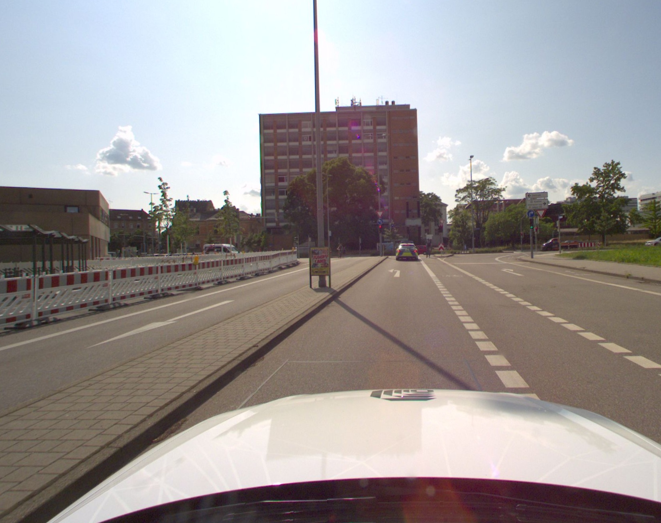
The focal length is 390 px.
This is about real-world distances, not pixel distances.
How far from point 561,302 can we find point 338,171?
70.8m

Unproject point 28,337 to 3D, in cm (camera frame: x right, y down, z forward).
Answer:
(-557, 139, 853)

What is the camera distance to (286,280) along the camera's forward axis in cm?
1769

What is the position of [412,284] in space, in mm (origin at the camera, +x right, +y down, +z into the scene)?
(3088, 829, 13949)

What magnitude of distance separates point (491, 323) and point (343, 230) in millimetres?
70608

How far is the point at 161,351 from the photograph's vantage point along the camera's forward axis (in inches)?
227

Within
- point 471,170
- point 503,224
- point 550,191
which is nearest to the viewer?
point 550,191

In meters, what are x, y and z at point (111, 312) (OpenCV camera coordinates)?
(-5.47, 1.27, 11.20)

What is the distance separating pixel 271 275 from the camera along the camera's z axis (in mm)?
21554

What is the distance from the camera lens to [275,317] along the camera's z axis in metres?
7.77

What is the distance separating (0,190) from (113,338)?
133ft

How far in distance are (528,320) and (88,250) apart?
34718 mm

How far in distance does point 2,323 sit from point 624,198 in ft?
246

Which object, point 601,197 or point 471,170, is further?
point 601,197

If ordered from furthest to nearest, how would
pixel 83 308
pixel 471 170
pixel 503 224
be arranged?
pixel 503 224 → pixel 471 170 → pixel 83 308

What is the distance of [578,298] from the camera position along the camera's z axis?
940 centimetres

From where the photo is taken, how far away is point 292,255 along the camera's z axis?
30766mm

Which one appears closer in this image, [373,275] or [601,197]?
[373,275]

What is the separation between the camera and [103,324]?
30.2 feet

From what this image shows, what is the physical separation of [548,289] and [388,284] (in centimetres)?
547

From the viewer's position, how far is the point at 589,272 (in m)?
16.7

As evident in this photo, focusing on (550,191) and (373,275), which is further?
(550,191)

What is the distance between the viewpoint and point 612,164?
62880mm
